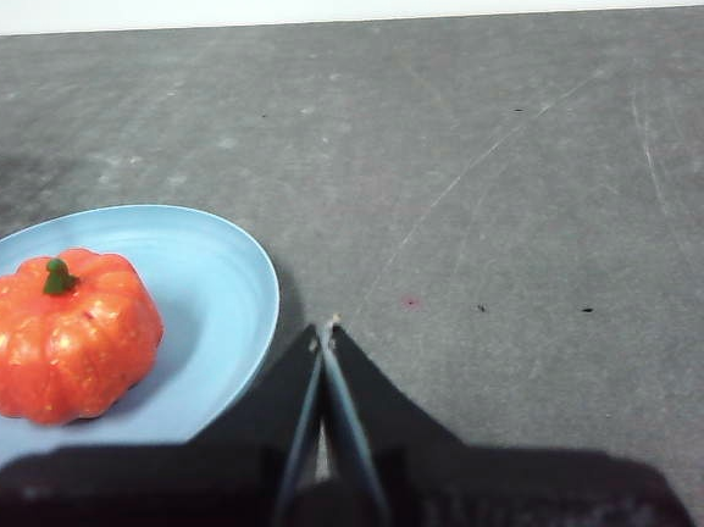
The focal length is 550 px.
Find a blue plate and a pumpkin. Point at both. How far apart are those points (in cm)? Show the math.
Blue plate: at (222, 295), depth ≈ 30.8 cm
Pumpkin: at (65, 334), depth ≈ 22.3 cm
Gap in the image plane ≈ 4.8 cm
Depth gap = 30.8 − 22.3 = 8.5 cm
Distance = √(gap in the image plane² + depth gap²) = √(4.8² + 8.5²) = 9.8 cm
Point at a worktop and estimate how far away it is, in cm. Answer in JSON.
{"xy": [509, 186], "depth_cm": 38.1}
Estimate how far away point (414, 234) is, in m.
0.347
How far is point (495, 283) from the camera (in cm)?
30.6
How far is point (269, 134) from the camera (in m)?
0.473
